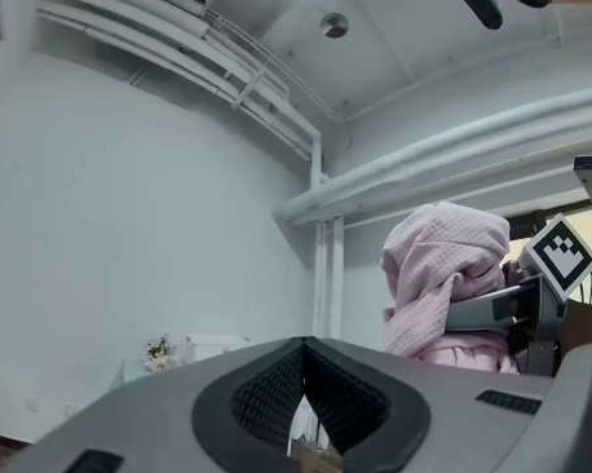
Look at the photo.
The distance between the lens and the spot at x=268, y=224 is 5.7 feet.
The spot at x=428, y=91 appears at a camera distance of 4.4 feet.
The camera is separated from the spot at x=334, y=321 by 4.5 feet.
Looking at the spot at x=294, y=261 and the spot at x=348, y=272, the one further back is the spot at x=294, y=261.
Seen from the camera, the spot at x=352, y=84 lies at a depth of 5.4 feet.
In camera coordinates, the spot at x=323, y=268 has a depth of 5.3 feet.
